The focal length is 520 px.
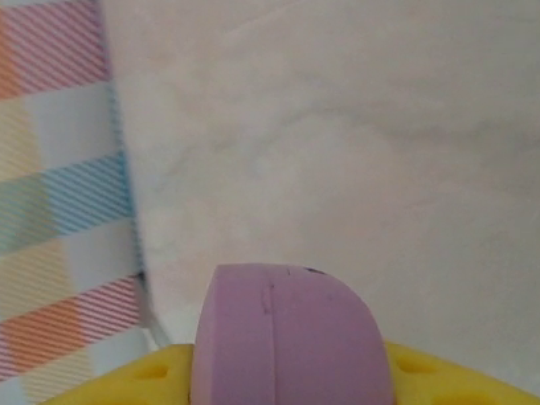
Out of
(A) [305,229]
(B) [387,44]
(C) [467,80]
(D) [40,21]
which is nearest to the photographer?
(C) [467,80]

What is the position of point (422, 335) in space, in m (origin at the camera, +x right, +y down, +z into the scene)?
(0.056, 0.049, 0.192)

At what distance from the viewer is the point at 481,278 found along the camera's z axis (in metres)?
0.159

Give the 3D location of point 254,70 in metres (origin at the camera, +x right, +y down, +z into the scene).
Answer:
(-0.007, -0.062, 0.244)

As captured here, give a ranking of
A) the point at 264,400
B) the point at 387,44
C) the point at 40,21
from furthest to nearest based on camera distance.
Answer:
the point at 40,21 > the point at 387,44 > the point at 264,400

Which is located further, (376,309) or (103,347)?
(103,347)

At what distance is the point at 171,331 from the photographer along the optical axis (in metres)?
0.567

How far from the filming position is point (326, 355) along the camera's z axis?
70 mm

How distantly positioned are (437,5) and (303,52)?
0.071 metres

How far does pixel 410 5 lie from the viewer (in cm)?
15.1

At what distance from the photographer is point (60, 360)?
684mm

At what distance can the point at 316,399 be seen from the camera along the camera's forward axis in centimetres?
6.6

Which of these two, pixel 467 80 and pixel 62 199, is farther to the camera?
pixel 62 199

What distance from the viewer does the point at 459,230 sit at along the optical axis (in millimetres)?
160

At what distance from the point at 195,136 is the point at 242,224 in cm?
6.9

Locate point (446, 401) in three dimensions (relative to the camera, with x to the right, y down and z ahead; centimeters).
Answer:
(2.4, 2.7, 7.1)

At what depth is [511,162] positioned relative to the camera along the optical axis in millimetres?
137

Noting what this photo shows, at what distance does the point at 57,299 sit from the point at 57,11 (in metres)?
0.342

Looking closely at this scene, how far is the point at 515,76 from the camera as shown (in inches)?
5.05

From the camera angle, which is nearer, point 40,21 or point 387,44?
point 387,44

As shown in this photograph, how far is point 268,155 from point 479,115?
0.129 m

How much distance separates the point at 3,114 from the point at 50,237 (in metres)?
0.155

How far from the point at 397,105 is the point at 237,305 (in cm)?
11.4
